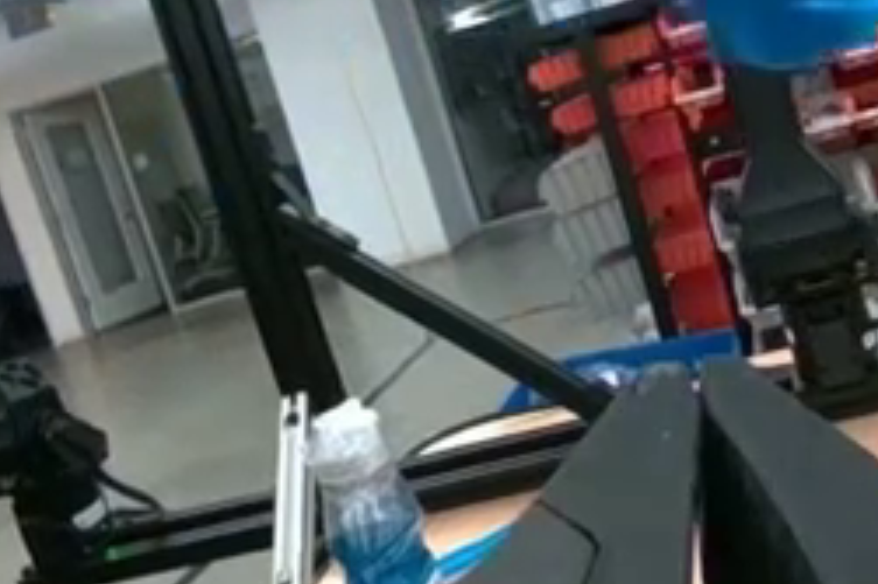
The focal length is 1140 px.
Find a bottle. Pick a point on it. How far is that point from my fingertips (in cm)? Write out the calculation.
Where the fingertips would meet: at (681, 403), depth ≈ 10.9 cm
Bottle: at (376, 540), depth ≈ 46.3 cm
Forward = object depth − fingertip depth = 46.3 − 10.9 = 35.4 cm
Right of the fingertips ≈ -9.1 cm
Down from the fingertips ≈ 11.7 cm
Total distance = √(forward² + right² + down²) = √(35.4² + (-9.1)² + 11.7²) = 38.4 cm
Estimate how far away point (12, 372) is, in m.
0.85
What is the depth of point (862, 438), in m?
0.72
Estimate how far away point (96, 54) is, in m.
4.92
